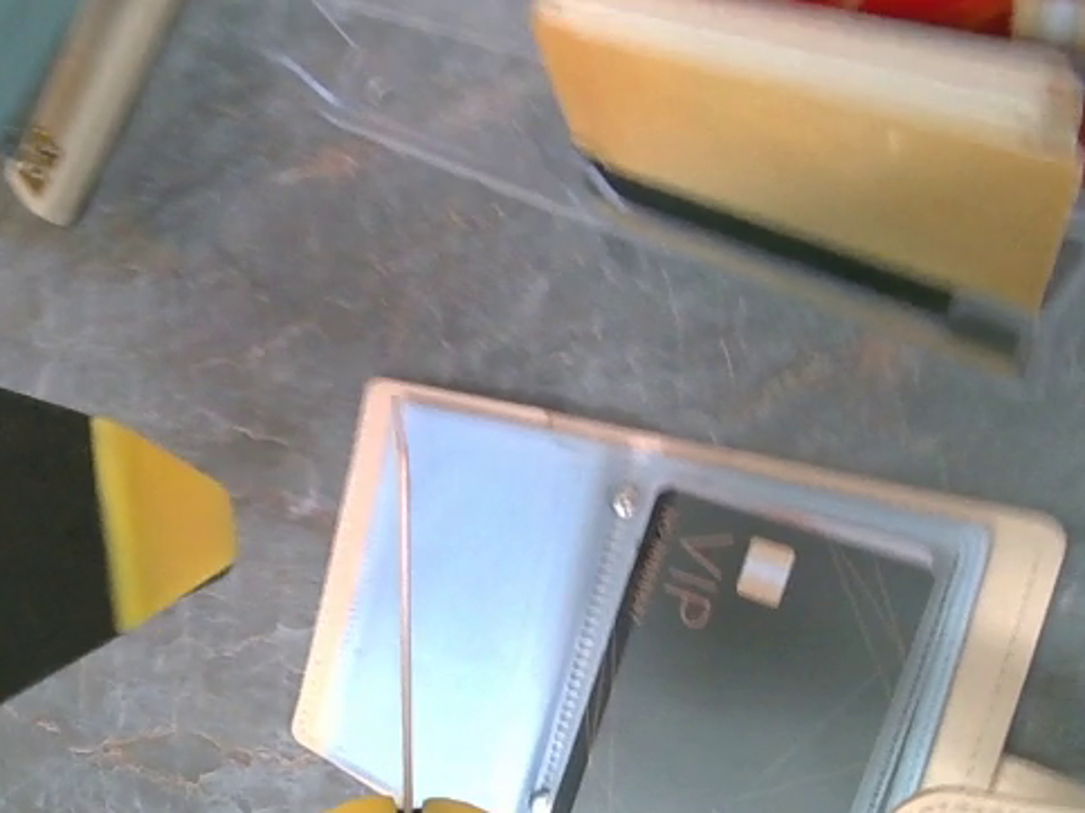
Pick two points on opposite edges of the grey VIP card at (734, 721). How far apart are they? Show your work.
Actual size ≈ 5.4 cm
Edge pixels: (599, 674), (869, 768)
Apparent size = √((869 - 599)² + (768 - 674)²) = 286 px
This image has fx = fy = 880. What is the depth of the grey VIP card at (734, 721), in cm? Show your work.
Depth = focal length · actual size / apparent size = 880 · 5.4 / 286 = 16.6 cm
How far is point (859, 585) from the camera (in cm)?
16.0
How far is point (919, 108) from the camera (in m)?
0.116
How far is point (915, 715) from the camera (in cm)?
15.3
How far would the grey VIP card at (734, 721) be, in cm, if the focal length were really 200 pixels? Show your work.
Depth = focal length · actual size / apparent size = 200 · 5.4 / 286 = 3.8 cm
